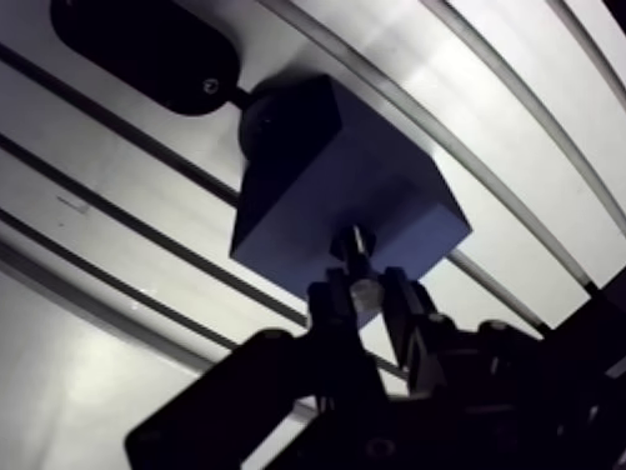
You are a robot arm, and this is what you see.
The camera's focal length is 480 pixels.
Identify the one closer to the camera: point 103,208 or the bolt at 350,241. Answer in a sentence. Point 103,208 and the bolt at 350,241 differ in depth, and the closer of them is the bolt at 350,241.
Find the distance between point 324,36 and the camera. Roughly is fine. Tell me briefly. The distance from the camera to point 324,36 is 223 mm.
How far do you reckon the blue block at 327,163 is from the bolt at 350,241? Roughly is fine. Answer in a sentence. The estimated distance from the bolt at 350,241 to the blue block at 327,163 is 34 mm.
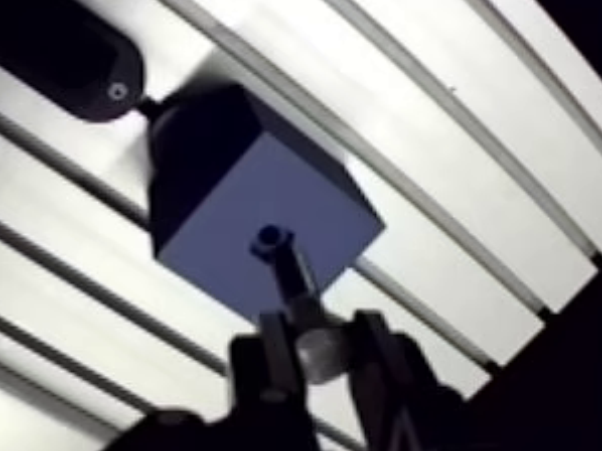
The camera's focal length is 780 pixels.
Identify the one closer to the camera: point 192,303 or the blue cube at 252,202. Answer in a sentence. Point 192,303 and the blue cube at 252,202 differ in depth, and the closer of them is the blue cube at 252,202.
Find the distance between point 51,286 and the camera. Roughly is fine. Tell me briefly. The distance from the camera to point 51,286 is 402 mm.
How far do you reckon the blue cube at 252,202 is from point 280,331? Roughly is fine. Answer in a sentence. The estimated distance from point 280,331 to the blue cube at 252,202 is 165 mm.
